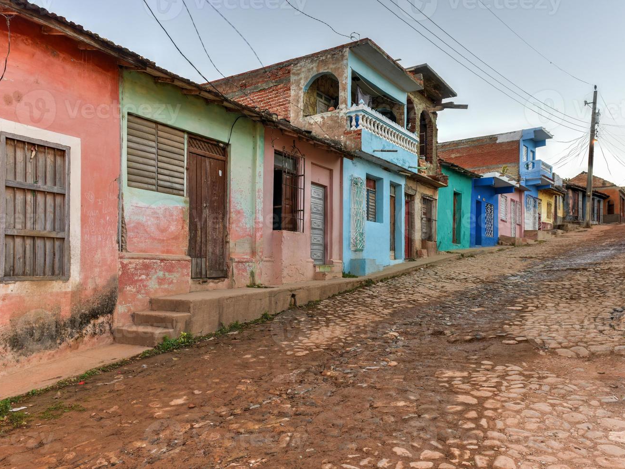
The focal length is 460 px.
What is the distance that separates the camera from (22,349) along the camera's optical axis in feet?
16.6

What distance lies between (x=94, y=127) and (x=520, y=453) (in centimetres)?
583

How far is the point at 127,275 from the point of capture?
6.38 metres

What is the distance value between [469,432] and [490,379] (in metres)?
1.24

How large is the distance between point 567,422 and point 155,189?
5.97m

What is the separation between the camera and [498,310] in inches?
294

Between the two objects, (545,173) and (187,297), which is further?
(545,173)

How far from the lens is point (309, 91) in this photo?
1289 cm

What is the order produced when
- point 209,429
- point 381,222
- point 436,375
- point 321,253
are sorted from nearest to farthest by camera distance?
1. point 209,429
2. point 436,375
3. point 321,253
4. point 381,222

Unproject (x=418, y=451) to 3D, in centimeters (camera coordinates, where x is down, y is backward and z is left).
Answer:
(140, -300, -68)

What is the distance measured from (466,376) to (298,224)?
638 centimetres

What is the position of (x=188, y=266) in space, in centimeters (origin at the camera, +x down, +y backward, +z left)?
(49, -727, 192)

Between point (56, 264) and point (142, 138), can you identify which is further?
point (142, 138)

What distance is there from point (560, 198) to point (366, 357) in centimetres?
3208

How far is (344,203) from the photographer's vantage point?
39.2ft

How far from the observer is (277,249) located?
918 cm

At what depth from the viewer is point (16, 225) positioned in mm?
5177

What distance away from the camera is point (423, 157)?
17269 millimetres

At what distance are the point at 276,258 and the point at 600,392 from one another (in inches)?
245

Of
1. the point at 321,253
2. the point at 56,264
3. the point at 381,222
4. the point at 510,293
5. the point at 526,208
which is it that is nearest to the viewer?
the point at 56,264

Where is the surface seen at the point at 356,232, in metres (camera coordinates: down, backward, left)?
(-0.06, -12.29, -1.18)

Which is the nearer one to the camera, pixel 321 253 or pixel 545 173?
pixel 321 253

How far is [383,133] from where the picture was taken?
13.2m
